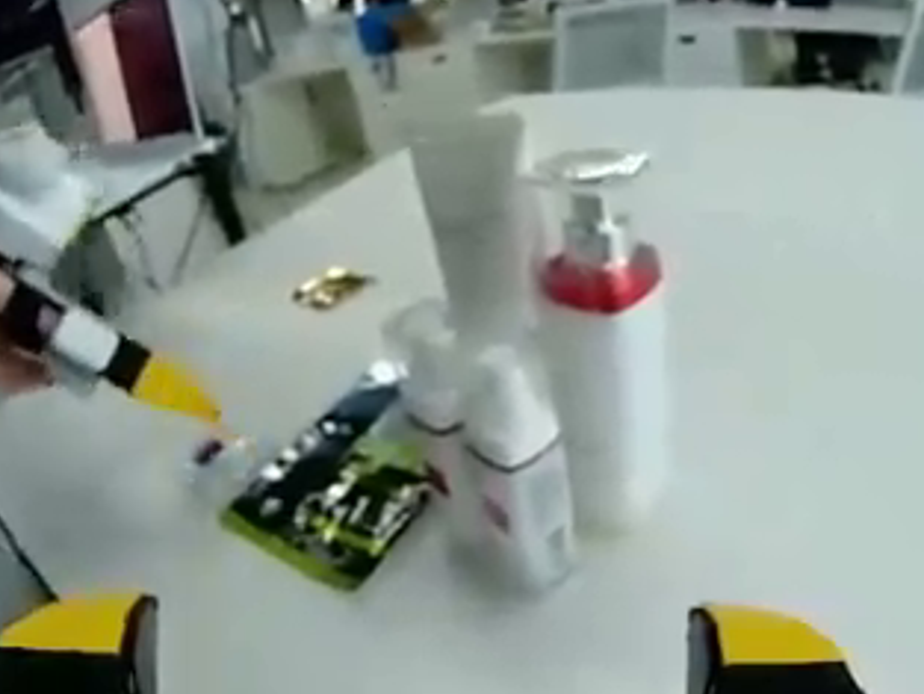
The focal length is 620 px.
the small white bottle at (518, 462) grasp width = 3 centimeters.
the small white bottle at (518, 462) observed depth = 20 centimeters.
